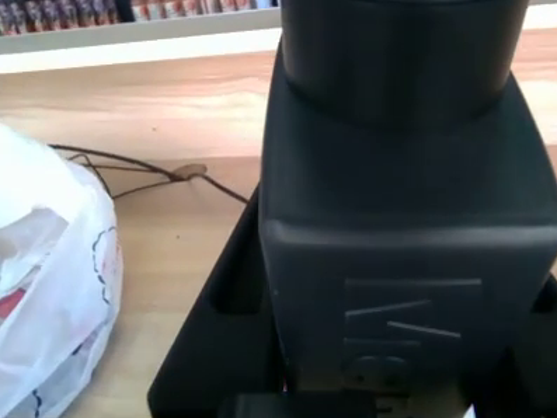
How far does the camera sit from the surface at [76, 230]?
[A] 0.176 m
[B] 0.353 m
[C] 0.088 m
[B] 0.353 m
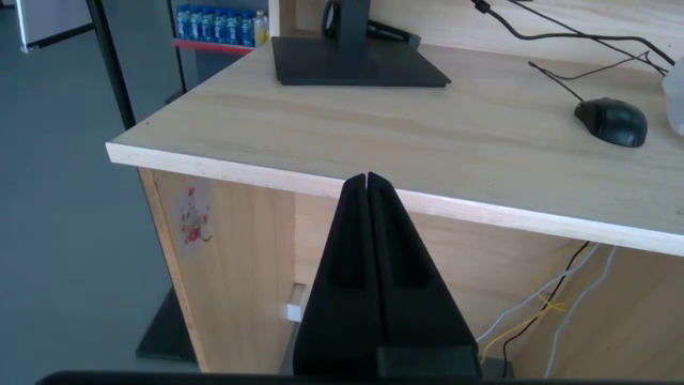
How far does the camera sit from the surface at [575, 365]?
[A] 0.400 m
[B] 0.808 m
[B] 0.808 m
